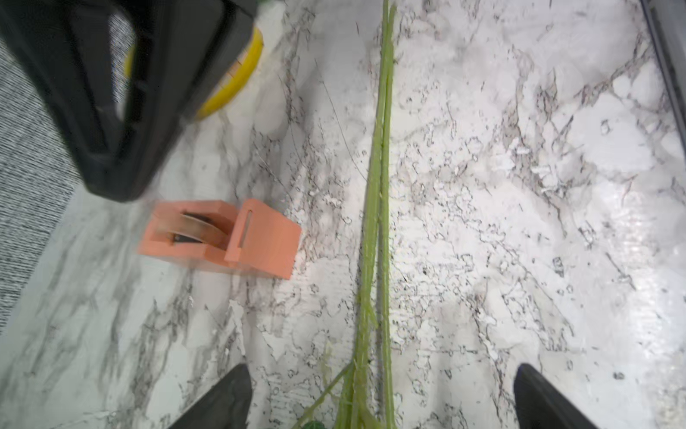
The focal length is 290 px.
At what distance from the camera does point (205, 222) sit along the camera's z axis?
237 millimetres

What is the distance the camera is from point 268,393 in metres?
0.21

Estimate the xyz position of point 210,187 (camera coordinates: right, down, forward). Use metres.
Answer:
(-0.139, -0.027, 0.328)

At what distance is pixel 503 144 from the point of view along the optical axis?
0.647 ft

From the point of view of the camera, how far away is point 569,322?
14.5 cm

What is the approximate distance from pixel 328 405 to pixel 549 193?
191mm

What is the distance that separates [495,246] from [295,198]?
0.17 m

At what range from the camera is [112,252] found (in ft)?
1.19

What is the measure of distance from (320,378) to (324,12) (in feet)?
1.23

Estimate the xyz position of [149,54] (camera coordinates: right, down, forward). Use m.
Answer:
(-0.055, -0.044, 0.091)

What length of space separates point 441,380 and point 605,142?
17.4 cm

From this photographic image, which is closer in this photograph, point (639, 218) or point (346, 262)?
point (639, 218)

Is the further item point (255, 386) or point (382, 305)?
point (255, 386)

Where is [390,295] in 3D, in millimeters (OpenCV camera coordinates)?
(34, 52, 196)

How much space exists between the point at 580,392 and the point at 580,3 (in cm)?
26.3

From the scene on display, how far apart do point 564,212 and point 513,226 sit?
30 mm

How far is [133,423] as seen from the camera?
0.26 meters

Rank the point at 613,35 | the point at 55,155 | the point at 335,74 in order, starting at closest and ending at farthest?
the point at 613,35
the point at 335,74
the point at 55,155

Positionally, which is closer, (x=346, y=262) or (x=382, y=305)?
(x=382, y=305)

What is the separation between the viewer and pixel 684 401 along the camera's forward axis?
0.376 ft

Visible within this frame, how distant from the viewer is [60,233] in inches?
17.11

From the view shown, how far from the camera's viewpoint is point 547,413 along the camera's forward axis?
66mm

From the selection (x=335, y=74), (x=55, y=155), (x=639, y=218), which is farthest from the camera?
(x=55, y=155)
